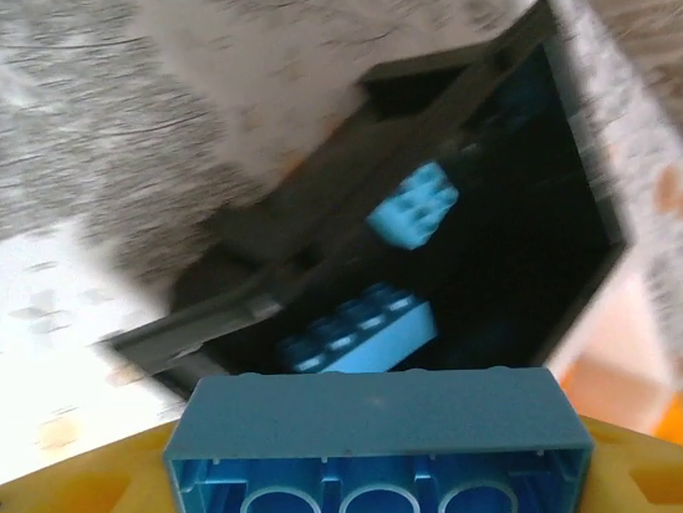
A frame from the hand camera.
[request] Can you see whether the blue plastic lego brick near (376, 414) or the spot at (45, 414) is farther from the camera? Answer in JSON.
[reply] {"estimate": "spot at (45, 414)"}
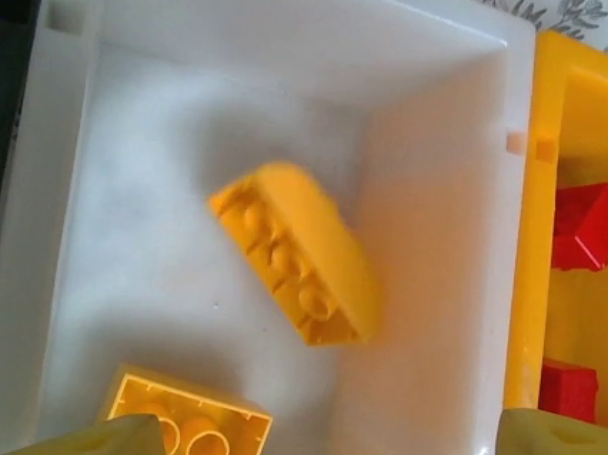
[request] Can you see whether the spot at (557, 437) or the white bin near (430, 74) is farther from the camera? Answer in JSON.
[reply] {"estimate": "white bin near (430, 74)"}
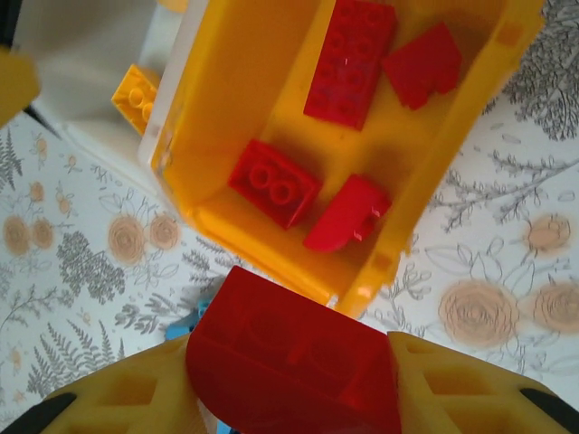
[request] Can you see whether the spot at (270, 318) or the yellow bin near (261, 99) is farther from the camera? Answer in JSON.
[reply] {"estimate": "yellow bin near (261, 99)"}
